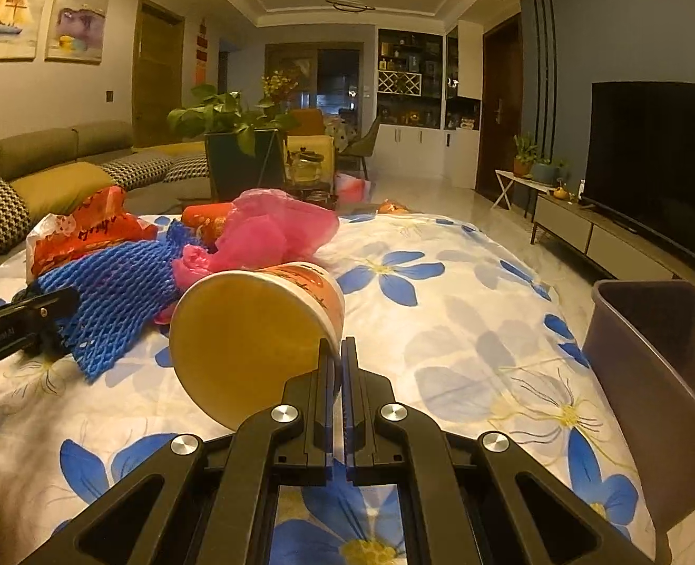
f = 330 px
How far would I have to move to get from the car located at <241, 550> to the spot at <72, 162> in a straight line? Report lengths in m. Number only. Not visible.
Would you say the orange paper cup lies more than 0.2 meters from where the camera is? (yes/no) No.
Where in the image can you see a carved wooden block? Not found.
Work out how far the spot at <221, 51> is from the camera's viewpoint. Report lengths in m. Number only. 3.65
